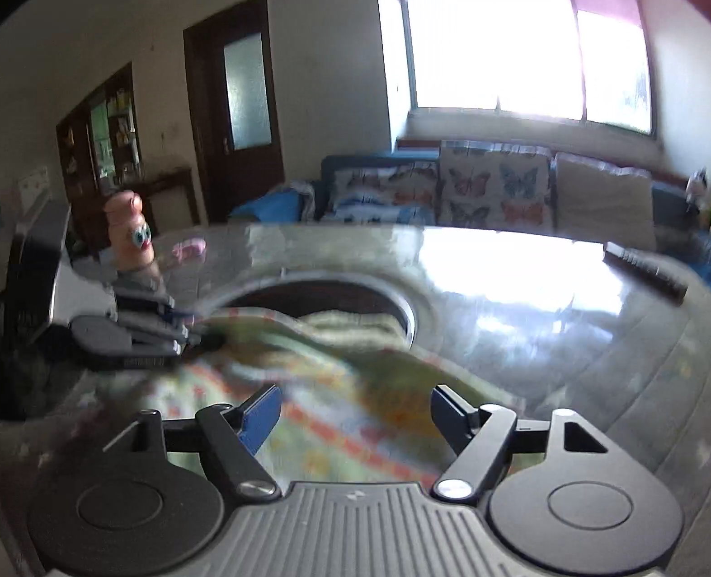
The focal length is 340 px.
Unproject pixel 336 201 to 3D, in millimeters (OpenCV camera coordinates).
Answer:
(-110, -495, 1867)

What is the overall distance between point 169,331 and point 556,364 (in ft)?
1.028

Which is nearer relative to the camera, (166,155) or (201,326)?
(201,326)

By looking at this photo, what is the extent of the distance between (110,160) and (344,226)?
435.3cm

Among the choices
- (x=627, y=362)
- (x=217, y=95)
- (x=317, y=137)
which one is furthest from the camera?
(x=217, y=95)

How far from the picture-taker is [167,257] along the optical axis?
0.585m

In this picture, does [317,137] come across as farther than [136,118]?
No

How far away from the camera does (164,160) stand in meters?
2.572

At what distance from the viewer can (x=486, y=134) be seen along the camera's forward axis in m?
2.199

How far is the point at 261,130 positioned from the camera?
2.497 meters

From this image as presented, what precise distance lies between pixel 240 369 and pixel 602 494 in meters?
0.241

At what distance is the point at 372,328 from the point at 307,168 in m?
2.092

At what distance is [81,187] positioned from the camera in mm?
3341

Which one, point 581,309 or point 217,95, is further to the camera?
point 217,95

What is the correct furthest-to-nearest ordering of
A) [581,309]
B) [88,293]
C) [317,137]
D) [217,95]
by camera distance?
[217,95] > [317,137] > [581,309] > [88,293]

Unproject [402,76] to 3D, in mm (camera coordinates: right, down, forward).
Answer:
(343, -1592, 2127)

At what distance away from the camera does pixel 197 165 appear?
2.487 m

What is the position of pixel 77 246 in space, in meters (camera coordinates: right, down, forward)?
(-4.026, -0.685, 3.607)

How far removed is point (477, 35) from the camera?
1963mm

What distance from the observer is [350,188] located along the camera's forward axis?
6.131 ft

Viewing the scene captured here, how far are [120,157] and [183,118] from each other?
1.268m

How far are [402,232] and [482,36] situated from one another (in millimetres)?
2529

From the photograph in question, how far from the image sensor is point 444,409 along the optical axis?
0.114 m
